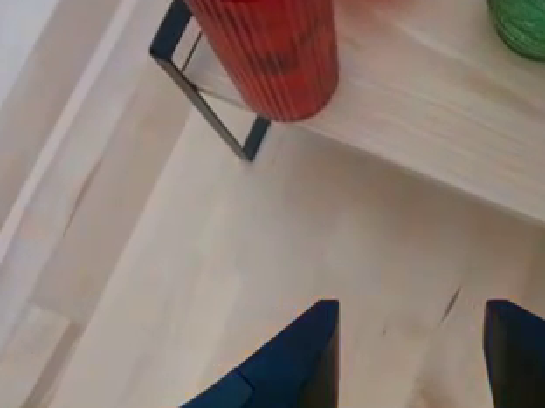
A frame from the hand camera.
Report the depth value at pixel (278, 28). about 190 millimeters
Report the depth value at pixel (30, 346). about 438 millimeters
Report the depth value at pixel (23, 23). about 491 millimeters
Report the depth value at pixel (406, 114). about 275 millimeters
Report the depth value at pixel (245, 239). about 428 millimeters
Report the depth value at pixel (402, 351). about 394 millimeters
